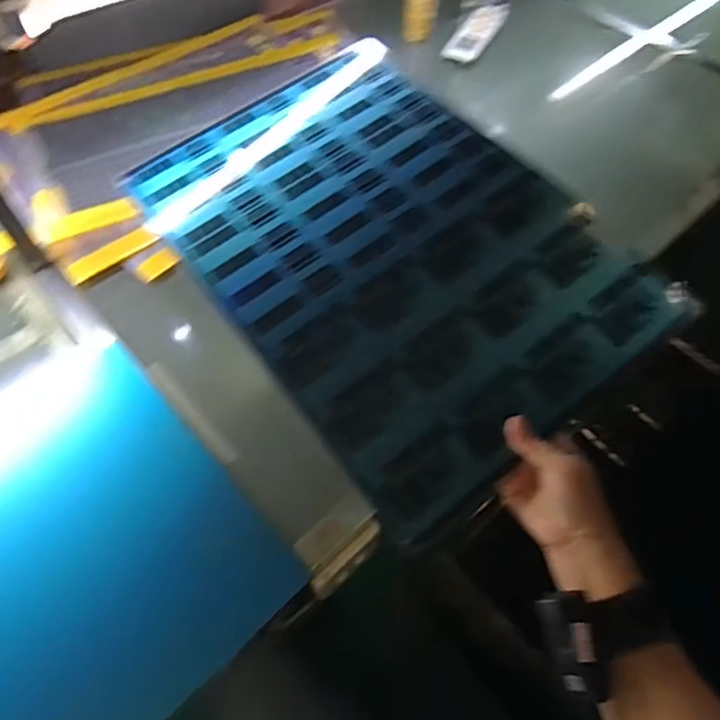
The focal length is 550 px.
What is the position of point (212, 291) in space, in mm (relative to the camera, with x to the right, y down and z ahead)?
(-140, -65, 515)

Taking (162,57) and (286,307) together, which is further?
(162,57)

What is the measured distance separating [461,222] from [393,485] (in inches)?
10.40

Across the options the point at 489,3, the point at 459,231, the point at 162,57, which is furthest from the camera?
the point at 489,3

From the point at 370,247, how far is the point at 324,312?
0.278 ft

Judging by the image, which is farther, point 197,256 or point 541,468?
point 197,256

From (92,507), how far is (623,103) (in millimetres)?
1300

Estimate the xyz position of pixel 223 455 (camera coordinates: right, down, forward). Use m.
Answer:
(-0.141, 0.099, 0.566)

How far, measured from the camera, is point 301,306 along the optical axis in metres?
0.511

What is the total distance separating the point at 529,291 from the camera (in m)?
0.507

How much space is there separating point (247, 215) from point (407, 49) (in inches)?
23.79

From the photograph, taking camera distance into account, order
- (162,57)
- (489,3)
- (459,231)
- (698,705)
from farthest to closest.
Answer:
(489,3)
(162,57)
(459,231)
(698,705)

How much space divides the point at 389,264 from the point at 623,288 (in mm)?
220

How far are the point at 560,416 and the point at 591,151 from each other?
81.7cm

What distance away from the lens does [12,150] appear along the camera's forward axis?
0.765 m

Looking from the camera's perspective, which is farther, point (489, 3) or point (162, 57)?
point (489, 3)

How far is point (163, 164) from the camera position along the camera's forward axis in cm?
60.2

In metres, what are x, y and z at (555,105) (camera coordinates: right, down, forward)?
(0.448, -0.584, 1.250)

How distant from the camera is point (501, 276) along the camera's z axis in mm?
514

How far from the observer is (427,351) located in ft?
1.582

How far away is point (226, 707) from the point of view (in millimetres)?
551

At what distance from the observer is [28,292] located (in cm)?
67.5

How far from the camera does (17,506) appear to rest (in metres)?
0.633
